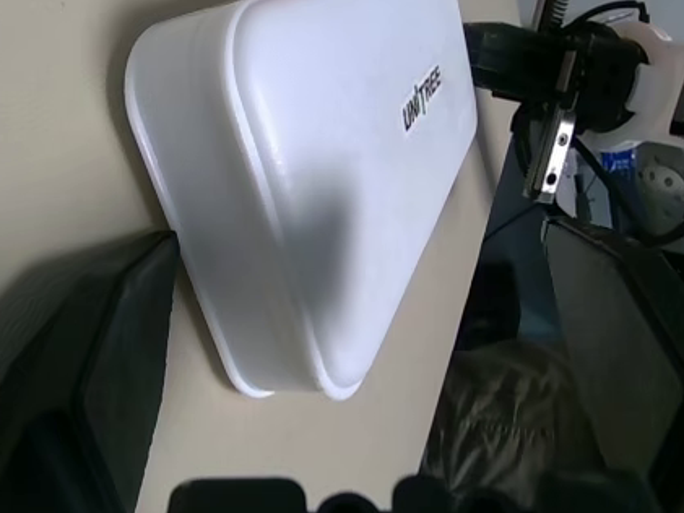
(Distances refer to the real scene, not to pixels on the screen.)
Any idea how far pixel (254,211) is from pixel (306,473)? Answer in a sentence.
The 3D distance between pixel (254,211) and pixel (306,473) comes to 94 mm.
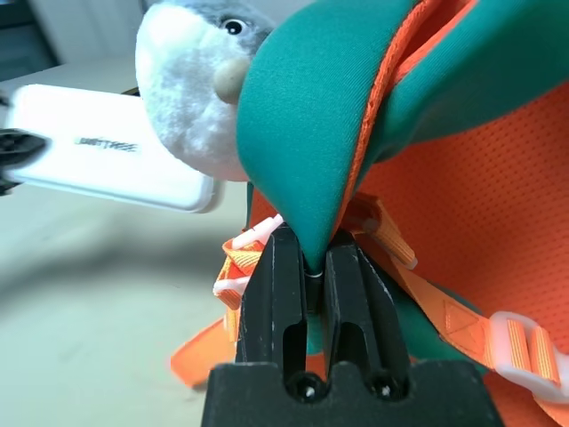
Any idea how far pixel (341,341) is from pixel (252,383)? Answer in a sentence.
The 3D distance between pixel (341,341) and pixel (252,383) comes to 28 mm.
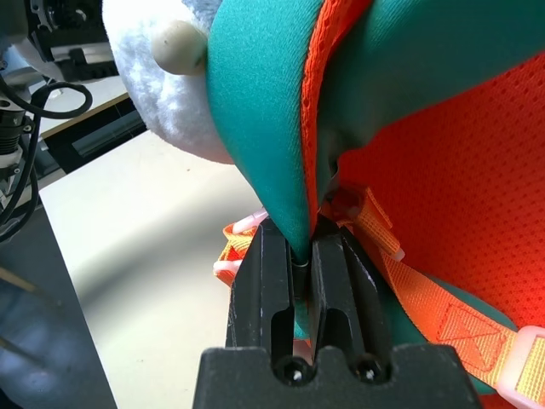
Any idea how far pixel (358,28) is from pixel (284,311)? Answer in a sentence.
The 3D distance between pixel (358,28) and pixel (284,311) comes to 67 mm.
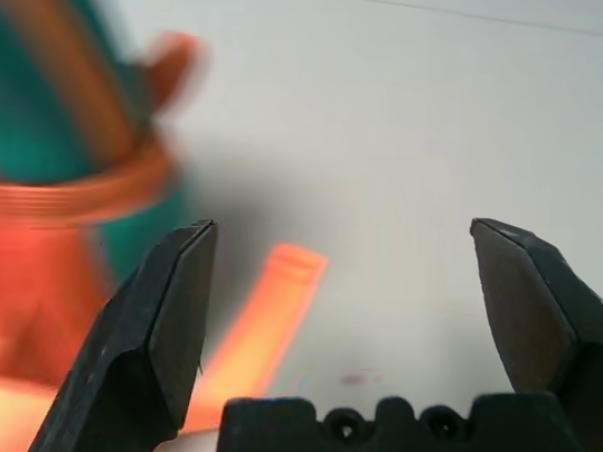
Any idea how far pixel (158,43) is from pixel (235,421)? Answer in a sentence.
The 3D distance between pixel (158,43) and pixel (235,421) comes to 418 mm.
